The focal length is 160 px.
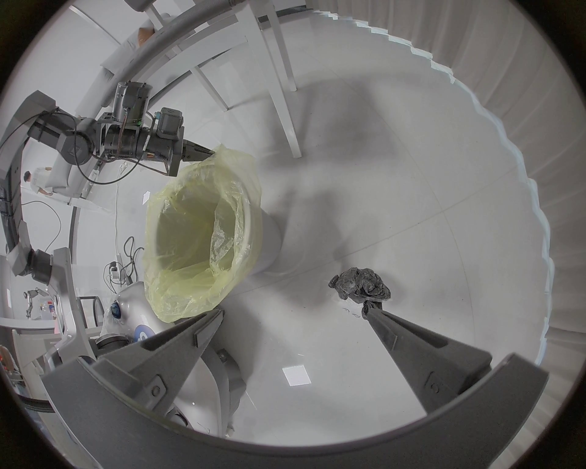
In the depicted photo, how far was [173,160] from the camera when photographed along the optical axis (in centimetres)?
20.2

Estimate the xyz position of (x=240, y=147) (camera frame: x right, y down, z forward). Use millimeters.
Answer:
(-199, -329, 538)

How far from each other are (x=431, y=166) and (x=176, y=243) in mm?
723

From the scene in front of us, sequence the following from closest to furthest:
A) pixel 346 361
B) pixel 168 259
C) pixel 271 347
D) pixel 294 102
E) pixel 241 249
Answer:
pixel 241 249 → pixel 168 259 → pixel 346 361 → pixel 271 347 → pixel 294 102

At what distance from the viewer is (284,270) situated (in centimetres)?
43.4

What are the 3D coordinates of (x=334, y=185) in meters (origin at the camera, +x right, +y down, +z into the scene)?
(0.121, -0.139, 0.436)

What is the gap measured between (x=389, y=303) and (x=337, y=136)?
1.708ft

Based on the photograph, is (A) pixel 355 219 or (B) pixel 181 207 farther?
(A) pixel 355 219

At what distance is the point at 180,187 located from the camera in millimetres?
254

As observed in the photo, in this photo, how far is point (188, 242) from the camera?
30.9 centimetres

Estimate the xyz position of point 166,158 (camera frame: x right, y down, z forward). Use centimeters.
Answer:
(-21.3, -12.8, 20.7)

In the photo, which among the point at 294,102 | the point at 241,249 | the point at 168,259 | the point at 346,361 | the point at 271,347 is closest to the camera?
the point at 241,249

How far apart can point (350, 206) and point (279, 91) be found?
32.5cm

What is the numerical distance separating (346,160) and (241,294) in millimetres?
516

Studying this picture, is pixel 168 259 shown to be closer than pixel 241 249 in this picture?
No

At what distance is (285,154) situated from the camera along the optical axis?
488 millimetres

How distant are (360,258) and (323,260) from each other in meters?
0.100

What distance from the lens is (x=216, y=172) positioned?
0.227 m

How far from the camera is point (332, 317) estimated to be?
1.268 feet

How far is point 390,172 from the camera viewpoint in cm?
40.4

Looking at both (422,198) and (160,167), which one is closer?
(422,198)

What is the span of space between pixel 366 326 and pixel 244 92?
107.4 centimetres

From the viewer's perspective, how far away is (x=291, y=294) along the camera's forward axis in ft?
1.378
